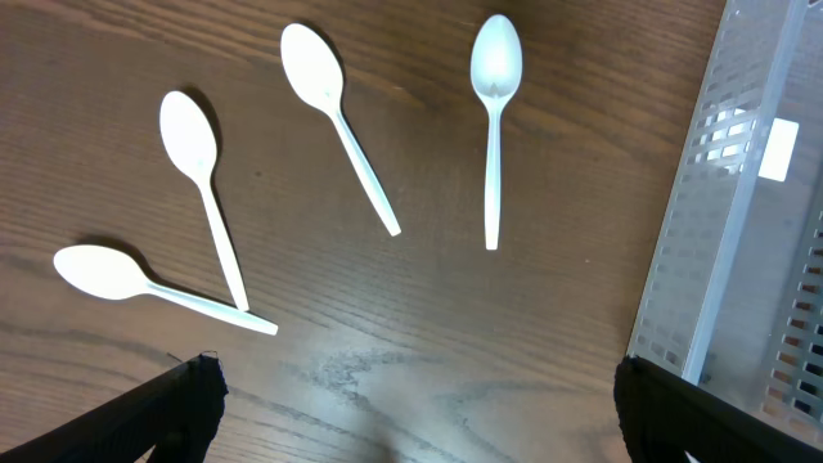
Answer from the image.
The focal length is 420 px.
Depth-wise, along the approach, the white spoon @ x=95, y=268 lies in front of the fingers by 8in.
Relative to the gripper, the white spoon @ x=95, y=268 is on the left.
